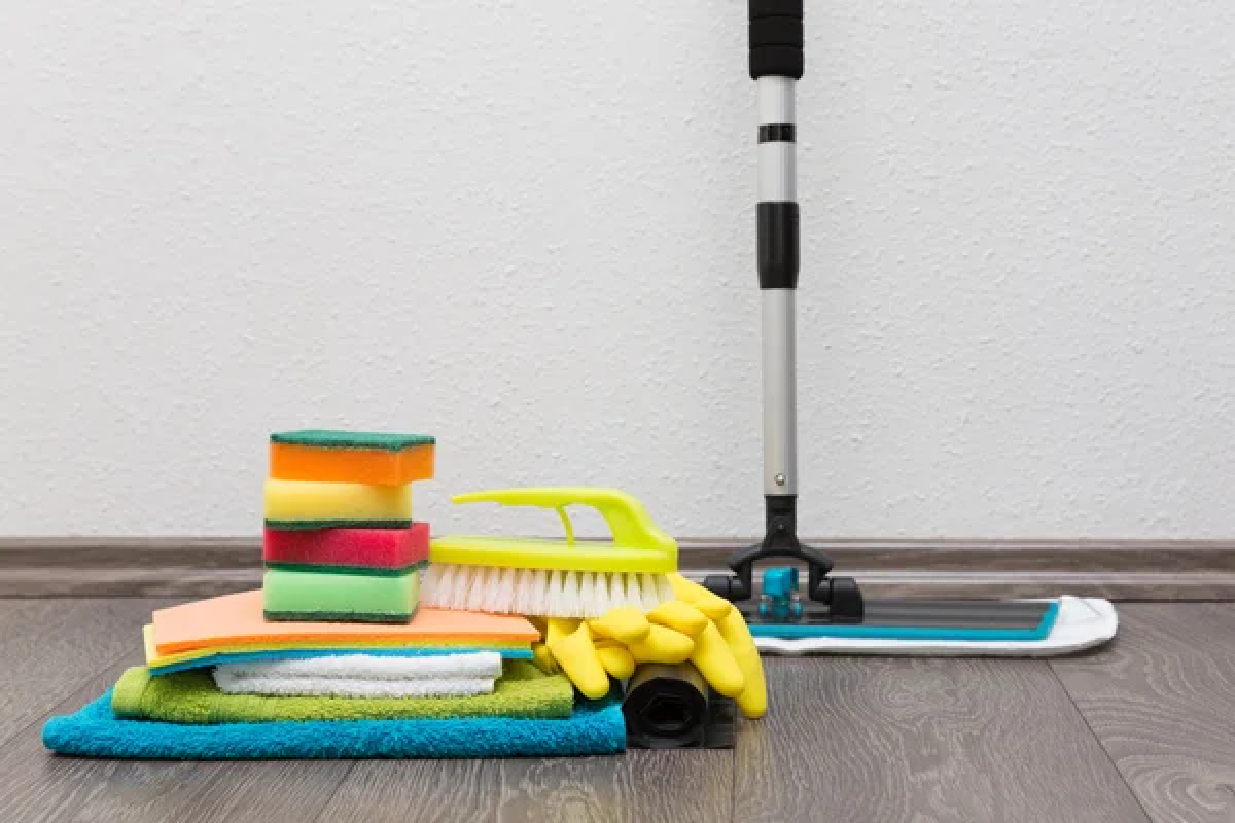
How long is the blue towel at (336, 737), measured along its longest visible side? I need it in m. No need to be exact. 0.3 metres
